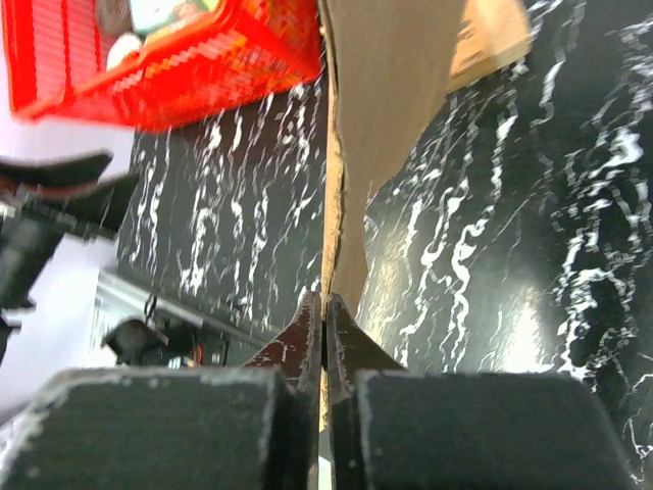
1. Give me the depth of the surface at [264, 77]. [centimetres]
57.1 centimetres.
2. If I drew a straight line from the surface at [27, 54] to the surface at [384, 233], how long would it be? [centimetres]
61.0 centimetres.
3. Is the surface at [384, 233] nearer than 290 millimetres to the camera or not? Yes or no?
No.
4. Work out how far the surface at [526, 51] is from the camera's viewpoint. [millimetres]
457 millimetres.
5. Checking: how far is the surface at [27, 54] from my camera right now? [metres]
0.608 metres.
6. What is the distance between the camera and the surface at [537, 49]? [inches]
18.2 inches.
